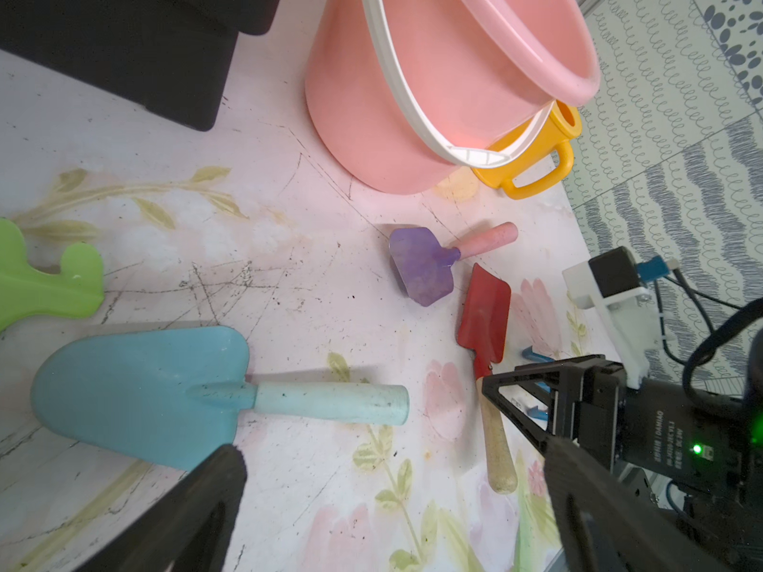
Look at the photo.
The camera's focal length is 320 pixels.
What's the horizontal offset of the light-blue trowel seen at (142, 391) from the tool tip in this view? Answer in a sentence. Answer: For the fingers to line up with the light-blue trowel seen at (142, 391), the hand should shift 13.2 cm left.
how much further forward from the gripper tips to the light-blue trowel seen at (142, 391)
Answer in a sentence. Answer: Looking down the gripper's axis, the fingertips are behind the light-blue trowel seen at (142, 391) by 6.2 cm.
